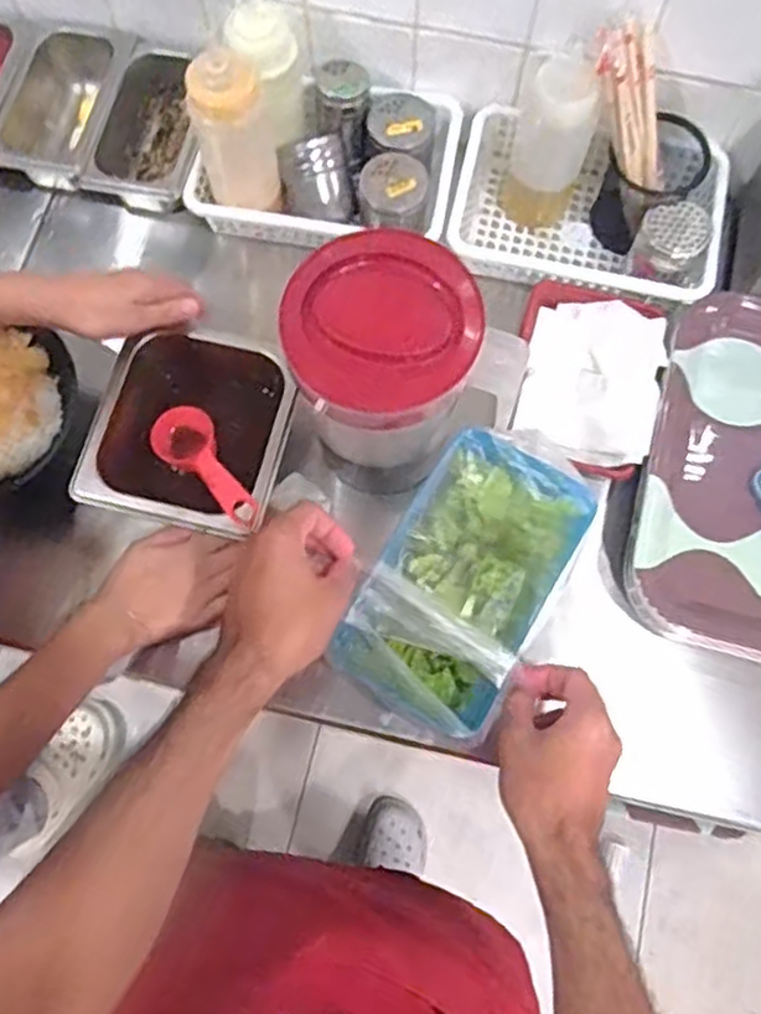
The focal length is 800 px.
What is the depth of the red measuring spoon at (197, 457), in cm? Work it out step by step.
Edges: (151, 426), (258, 517)
Physical size parallel to the image plane ≈ 11.9 cm
Apparent size = sqrt((258 - 151)^2 + (517 - 426)^2) = 140 px
Depth = focal length * physical size / apparent size = 800 * 11.9 / 140 = 68.0 cm
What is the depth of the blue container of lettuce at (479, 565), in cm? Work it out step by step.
Edges: (531, 450), (396, 716)
Physical size parallel to the image plane ≈ 23.4 cm
Apparent size = sqrt((531 - 396)^2 + (716 - 450)^2) = 298 px
Depth = focal length * physical size / apparent size = 800 * 23.4 / 298 = 62.8 cm
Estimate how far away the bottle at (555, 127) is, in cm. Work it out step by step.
Edges: (575, 47), (534, 227)
Physical size parallel to the image plane ≈ 17.0 cm
Apparent size = sqrt((575 - 534)^2 + (227 - 47)^2) = 185 px
Depth = focal length * physical size / apparent size = 800 * 17.0 / 185 = 73.5 cm
